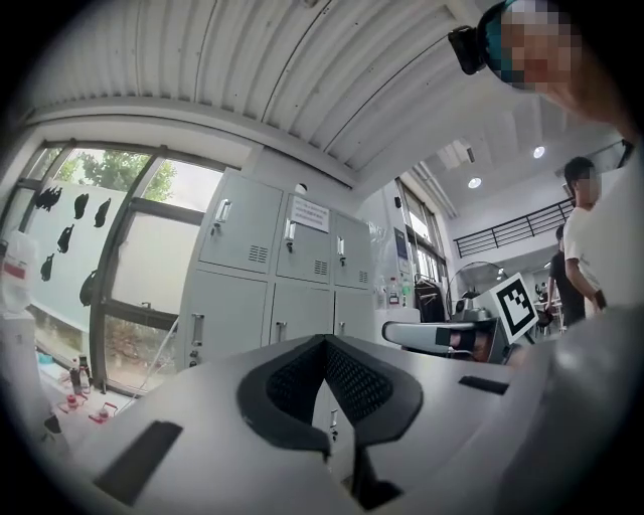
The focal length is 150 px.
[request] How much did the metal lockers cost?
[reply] Can't tell from the photo
[request] What's the z-distance of the lockers at pixel x=272, y=262 from the camera? Reply in plain English.
[reply] 0.601 m.
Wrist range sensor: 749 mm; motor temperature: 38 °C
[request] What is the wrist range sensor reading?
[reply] 749 mm
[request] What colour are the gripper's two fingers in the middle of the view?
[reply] Black
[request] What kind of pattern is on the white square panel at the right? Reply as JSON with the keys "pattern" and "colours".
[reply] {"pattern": "blocky square marker", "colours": ["black", "white"]}
